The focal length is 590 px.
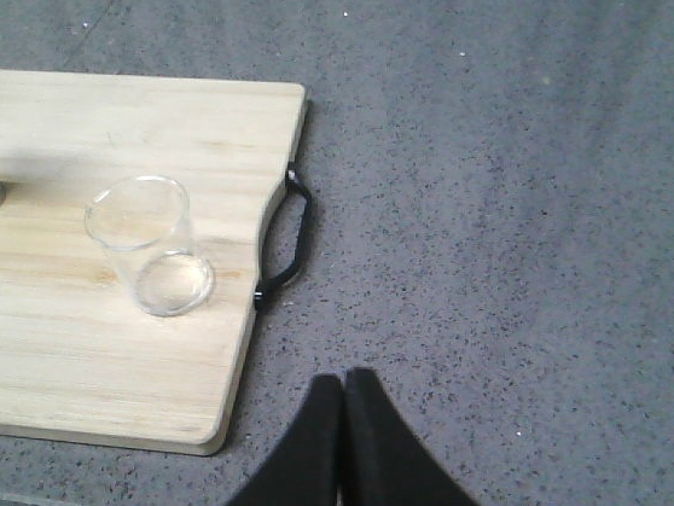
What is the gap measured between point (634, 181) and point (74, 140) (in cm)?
37.8

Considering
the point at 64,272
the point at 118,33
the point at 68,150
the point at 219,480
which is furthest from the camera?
the point at 118,33

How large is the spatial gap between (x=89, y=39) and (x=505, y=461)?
1.565 ft

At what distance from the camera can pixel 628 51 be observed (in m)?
0.485

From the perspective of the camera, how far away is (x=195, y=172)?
1.266ft

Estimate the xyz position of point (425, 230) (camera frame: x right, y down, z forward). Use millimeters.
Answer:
(56, -14, 369)

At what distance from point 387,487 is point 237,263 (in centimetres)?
26.8

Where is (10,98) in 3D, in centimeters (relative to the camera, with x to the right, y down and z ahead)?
(-23.9, -11.3, 44.2)

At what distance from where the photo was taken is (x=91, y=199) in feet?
1.229

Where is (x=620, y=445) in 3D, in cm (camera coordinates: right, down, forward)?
(13.4, 9.1, 27.8)

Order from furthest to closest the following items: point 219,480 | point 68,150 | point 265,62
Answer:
point 265,62 > point 68,150 > point 219,480

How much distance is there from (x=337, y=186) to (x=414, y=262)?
82mm

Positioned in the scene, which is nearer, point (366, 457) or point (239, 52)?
point (366, 457)

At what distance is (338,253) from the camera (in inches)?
14.17

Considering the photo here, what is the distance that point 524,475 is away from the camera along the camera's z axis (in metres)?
0.271

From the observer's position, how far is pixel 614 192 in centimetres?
38.4

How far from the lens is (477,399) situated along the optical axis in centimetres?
29.5

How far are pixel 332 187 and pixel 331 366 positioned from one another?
13.5 centimetres

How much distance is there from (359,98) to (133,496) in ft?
1.038

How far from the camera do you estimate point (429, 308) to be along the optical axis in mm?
331

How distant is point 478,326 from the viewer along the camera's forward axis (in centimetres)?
32.2

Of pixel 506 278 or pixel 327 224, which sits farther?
pixel 327 224

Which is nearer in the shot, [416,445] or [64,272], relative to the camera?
[416,445]
